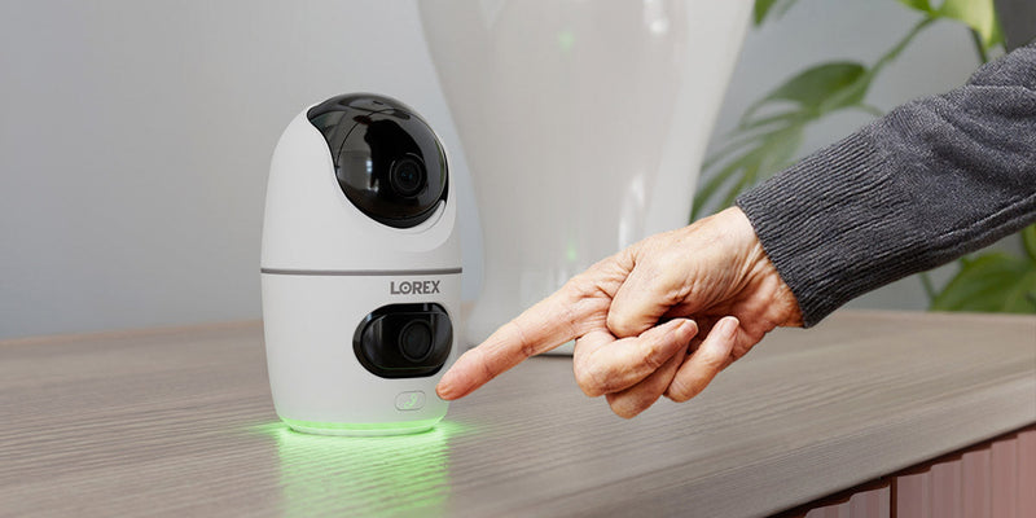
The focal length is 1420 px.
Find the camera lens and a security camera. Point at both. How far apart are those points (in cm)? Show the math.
Camera lens: pixel (404, 341), depth ≈ 56.4 cm
Security camera: pixel (359, 270), depth ≈ 55.3 cm
Difference across the image ≈ 3.3 cm
Depth difference = 56.4 - 55.3 = 1.1 cm
Distance = sqrt(difference across the image^2 + depth difference^2) = sqrt(3.3^2 + 1.1^2) = 3.5 cm
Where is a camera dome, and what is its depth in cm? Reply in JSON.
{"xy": [383, 157], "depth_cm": 55.8}
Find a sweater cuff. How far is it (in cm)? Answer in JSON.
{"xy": [828, 224], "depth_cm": 59.5}
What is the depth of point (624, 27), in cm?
79.4
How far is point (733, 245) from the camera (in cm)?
59.6
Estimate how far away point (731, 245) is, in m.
0.596
